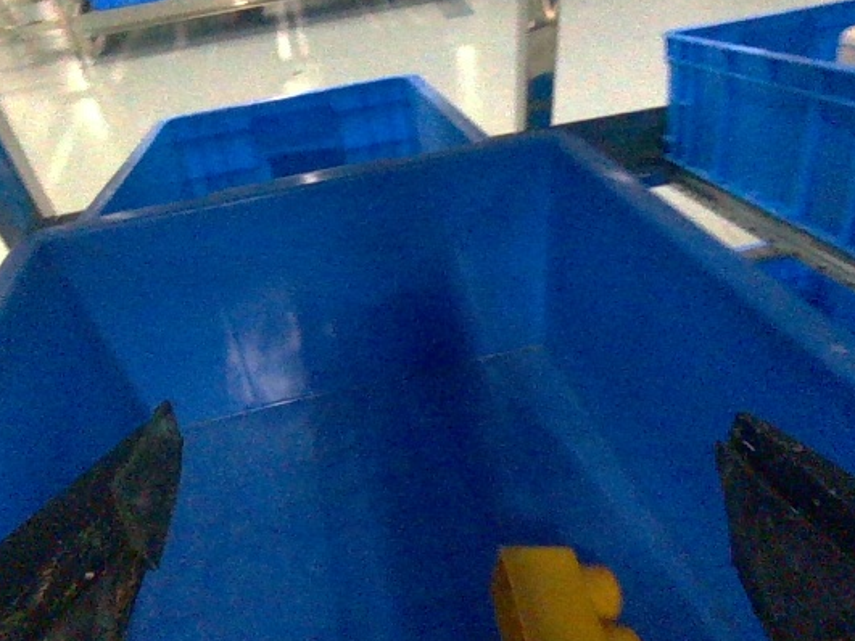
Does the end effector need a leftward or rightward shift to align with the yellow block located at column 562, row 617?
Right
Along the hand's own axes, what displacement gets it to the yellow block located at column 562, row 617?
Right: 6.5 centimeters / down: 18.3 centimeters / forward: 9.1 centimeters
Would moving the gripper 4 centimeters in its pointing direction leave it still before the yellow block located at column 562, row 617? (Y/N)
Y
